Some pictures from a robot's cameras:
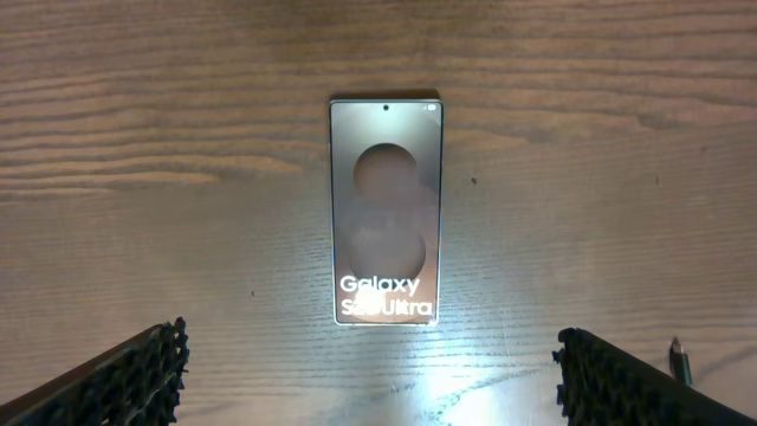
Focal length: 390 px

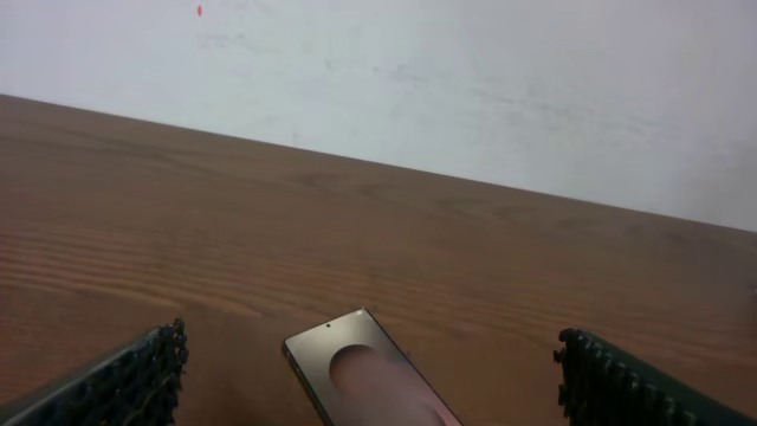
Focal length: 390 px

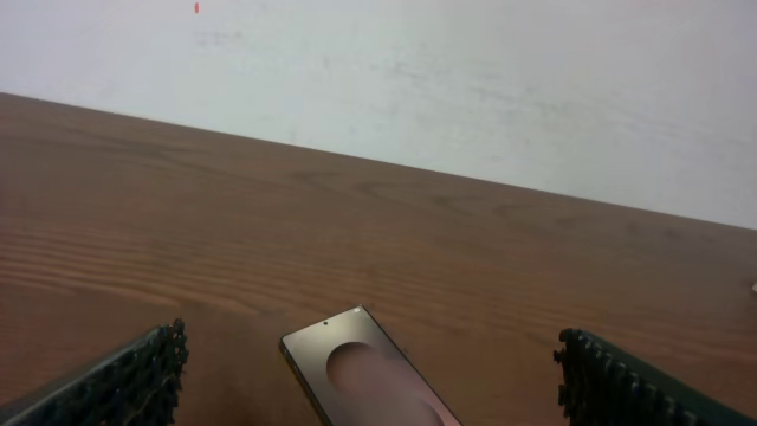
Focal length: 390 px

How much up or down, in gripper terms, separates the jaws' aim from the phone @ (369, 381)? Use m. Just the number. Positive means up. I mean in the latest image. -0.151
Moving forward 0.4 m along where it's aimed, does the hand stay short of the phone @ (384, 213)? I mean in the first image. No.
